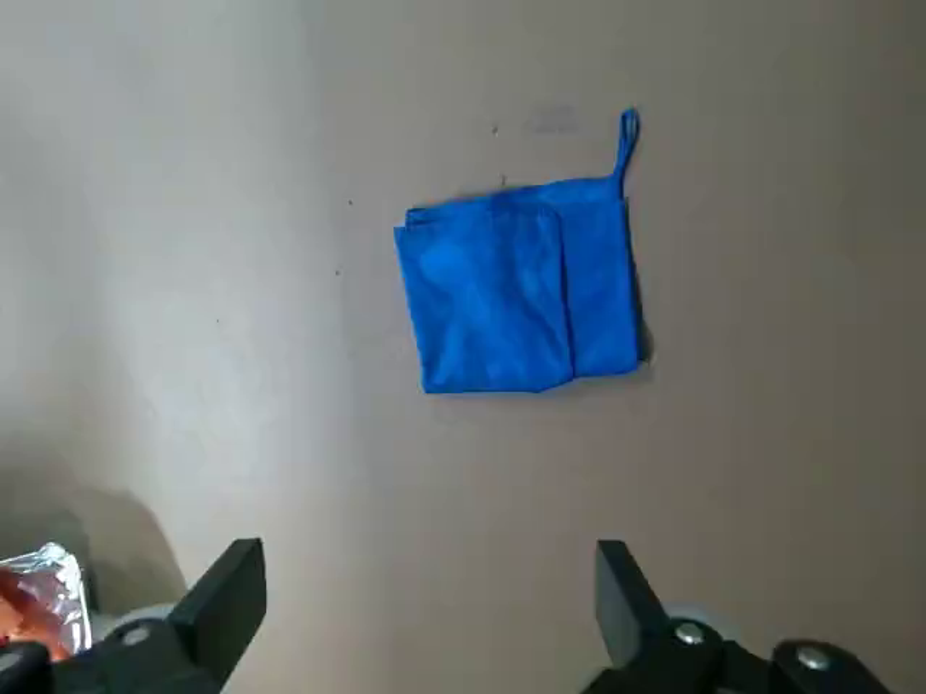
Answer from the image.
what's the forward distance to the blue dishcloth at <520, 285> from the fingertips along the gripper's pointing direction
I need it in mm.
272mm.

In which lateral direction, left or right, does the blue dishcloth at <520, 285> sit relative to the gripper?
Right.

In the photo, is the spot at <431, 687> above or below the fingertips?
Below.

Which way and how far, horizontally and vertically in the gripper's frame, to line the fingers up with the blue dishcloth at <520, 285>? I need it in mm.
48mm to the right / 71mm up.

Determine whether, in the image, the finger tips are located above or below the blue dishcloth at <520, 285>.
Below.

